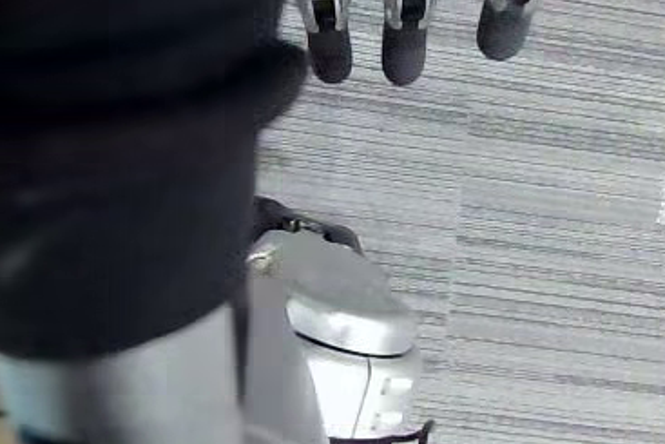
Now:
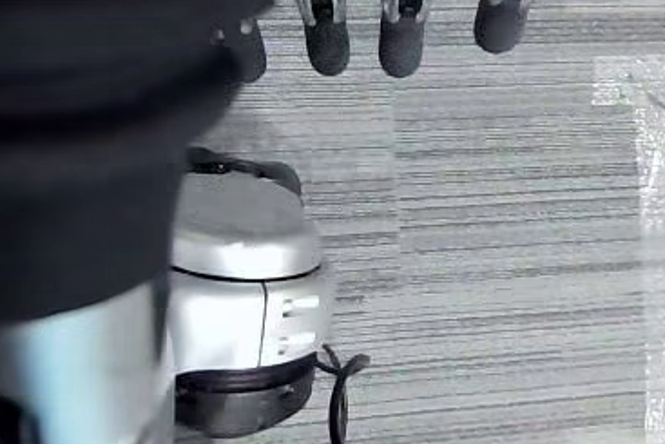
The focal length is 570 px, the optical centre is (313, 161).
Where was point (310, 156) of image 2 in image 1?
[374, 225]
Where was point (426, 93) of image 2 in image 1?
[494, 184]
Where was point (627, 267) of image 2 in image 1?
out of view
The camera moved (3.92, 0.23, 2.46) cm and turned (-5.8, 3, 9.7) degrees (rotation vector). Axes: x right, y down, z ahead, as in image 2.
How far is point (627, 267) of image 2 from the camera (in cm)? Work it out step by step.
In image 1: out of view, so can't triangulate
Depth by eye ≈ 63.0 cm
